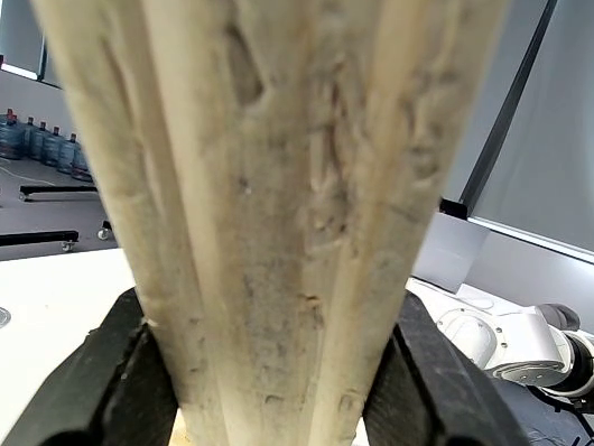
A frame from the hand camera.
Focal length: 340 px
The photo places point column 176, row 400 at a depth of 7.2cm.
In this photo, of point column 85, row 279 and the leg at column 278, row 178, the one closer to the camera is the leg at column 278, row 178.
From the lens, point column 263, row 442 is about 7.3cm away.
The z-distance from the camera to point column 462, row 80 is 4.2cm.
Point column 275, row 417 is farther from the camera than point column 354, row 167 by 2.3cm.
